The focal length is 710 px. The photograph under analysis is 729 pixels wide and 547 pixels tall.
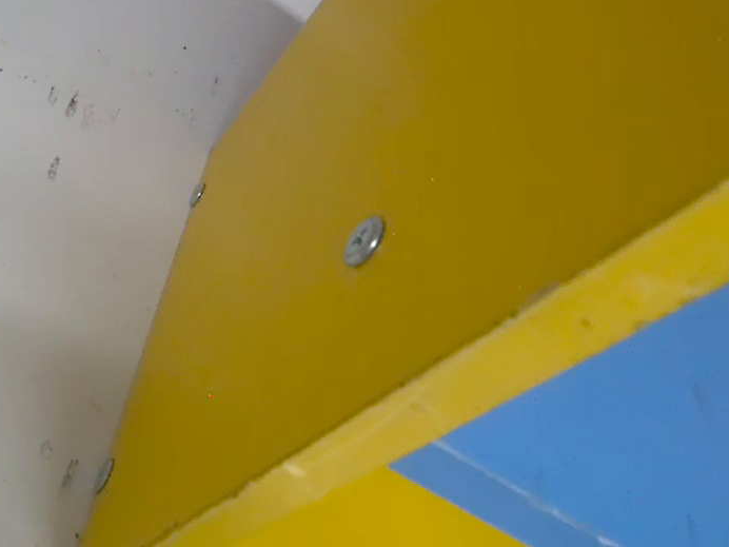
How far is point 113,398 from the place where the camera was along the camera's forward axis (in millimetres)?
240

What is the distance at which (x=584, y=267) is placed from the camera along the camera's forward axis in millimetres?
89

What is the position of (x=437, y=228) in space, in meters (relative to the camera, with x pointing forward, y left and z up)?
(0.122, -0.011, 0.007)

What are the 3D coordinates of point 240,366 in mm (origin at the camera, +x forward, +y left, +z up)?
(166, 30, -20)

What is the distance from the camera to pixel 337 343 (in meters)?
0.132

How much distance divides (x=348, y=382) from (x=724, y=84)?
0.065 m

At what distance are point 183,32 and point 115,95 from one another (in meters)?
0.073

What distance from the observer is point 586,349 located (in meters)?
0.099

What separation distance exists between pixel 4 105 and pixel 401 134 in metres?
0.199

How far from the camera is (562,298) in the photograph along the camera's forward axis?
0.302 feet

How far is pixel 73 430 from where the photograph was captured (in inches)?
8.86

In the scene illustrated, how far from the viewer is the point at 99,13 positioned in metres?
0.332

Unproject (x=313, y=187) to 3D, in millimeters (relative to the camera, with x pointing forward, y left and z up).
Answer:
(182, 15, 21)

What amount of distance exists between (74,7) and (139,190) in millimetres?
104

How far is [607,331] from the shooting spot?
0.096 m

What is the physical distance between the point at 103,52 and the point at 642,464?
273 millimetres

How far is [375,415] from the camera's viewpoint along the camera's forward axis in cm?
11.4
